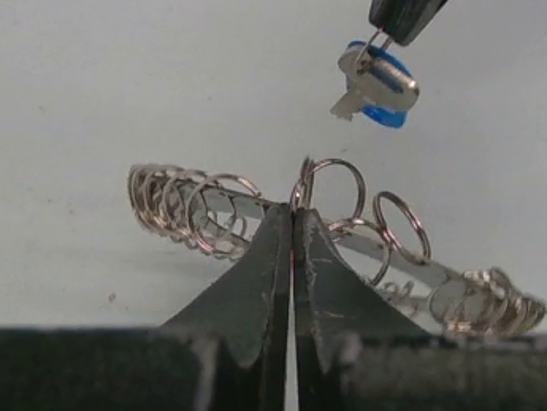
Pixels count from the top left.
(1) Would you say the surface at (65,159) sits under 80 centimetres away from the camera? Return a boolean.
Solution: true
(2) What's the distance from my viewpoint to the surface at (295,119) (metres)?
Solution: 0.352 metres
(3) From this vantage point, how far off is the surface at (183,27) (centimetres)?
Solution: 39.1 centimetres
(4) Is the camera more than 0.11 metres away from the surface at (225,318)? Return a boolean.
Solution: false
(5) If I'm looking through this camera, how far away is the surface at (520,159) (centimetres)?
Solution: 32.5 centimetres
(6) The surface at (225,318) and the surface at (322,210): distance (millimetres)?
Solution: 246 millimetres
